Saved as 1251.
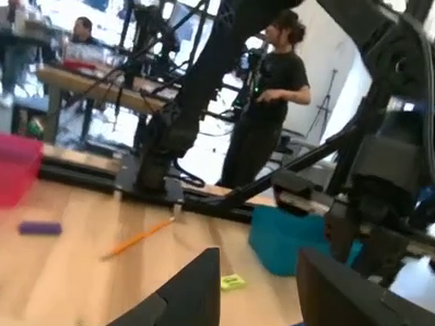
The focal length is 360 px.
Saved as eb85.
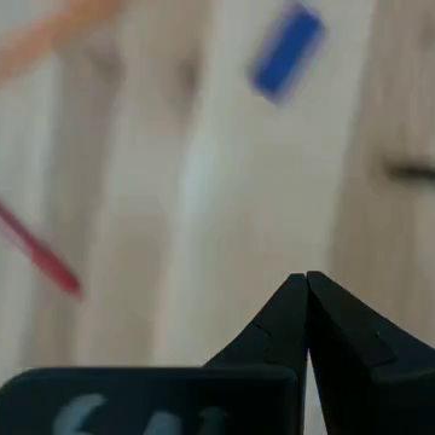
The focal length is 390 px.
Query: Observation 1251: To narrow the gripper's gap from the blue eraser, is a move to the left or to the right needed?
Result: left
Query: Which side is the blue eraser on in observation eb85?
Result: right
